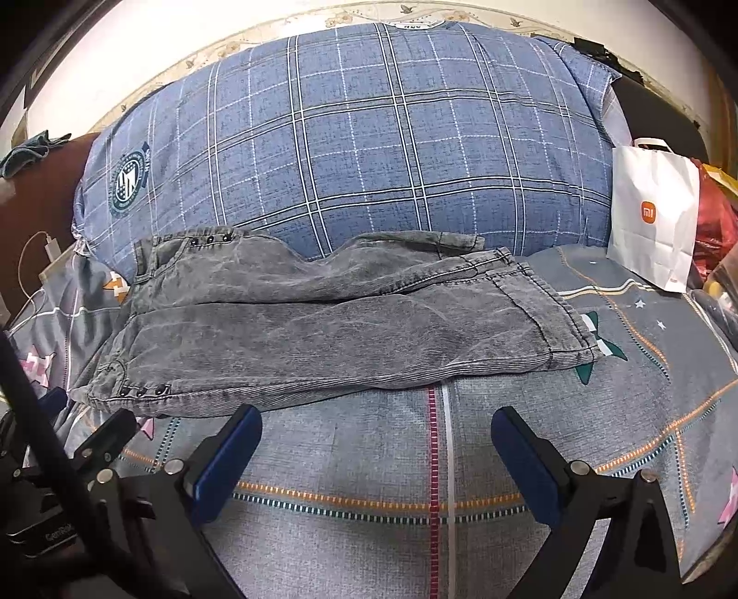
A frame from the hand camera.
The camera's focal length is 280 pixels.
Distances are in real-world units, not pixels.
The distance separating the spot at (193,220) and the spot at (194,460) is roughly 0.474 m.
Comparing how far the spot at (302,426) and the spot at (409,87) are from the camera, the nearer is the spot at (302,426).
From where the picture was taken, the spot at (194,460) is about 0.067 m away.
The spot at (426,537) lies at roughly 0.131 m from the camera.
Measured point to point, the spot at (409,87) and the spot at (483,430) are 0.461 m apart.
